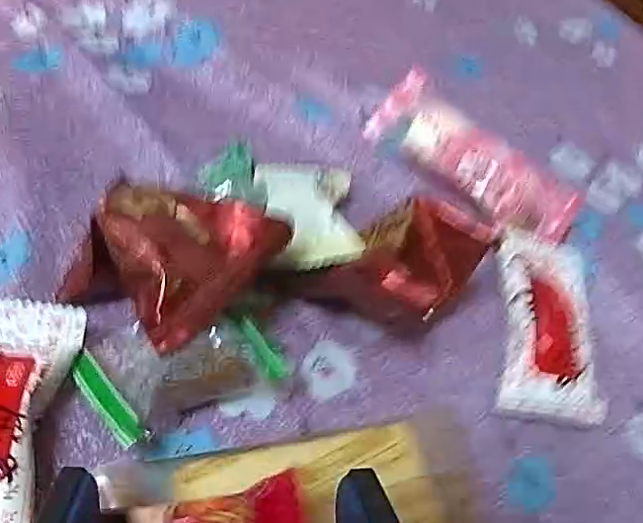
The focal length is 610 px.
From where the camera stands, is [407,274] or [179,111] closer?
[407,274]

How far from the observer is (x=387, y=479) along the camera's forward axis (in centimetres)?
14.8

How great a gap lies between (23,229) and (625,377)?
0.220m

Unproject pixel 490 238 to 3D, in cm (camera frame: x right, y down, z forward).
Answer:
(5.4, -0.8, 18.9)

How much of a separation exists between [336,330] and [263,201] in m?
0.047

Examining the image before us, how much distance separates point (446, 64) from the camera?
32.7 centimetres

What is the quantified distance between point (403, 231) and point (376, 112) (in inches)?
3.84

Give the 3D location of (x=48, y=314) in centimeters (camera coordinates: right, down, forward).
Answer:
(-7.4, 1.4, 15.3)

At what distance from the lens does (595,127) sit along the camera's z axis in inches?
12.79

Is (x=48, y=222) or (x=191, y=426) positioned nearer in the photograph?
(x=191, y=426)

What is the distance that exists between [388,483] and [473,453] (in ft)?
0.119

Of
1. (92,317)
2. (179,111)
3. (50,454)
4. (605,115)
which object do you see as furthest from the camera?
(605,115)

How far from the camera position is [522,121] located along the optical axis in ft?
1.005

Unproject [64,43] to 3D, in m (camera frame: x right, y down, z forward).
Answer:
(-0.115, -0.105, 0.253)

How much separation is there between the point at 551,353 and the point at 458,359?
0.032 m

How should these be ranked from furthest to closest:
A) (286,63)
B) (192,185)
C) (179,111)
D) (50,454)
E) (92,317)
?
(286,63) > (179,111) > (192,185) > (92,317) > (50,454)

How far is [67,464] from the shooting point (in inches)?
5.48

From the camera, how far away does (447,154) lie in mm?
238

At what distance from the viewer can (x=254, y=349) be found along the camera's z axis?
15.5 centimetres

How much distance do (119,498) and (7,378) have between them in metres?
0.045

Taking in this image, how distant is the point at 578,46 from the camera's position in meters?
0.396

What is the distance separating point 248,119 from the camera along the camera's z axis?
245 millimetres
